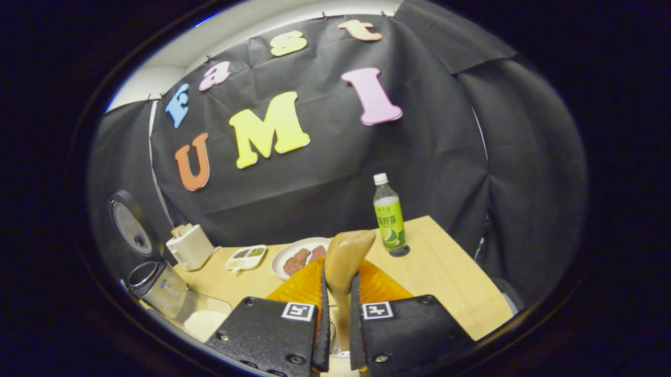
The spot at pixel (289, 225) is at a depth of 67.2 cm.
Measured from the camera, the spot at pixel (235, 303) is 27.1 cm away.
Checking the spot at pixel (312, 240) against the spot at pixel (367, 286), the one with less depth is the spot at pixel (367, 286).
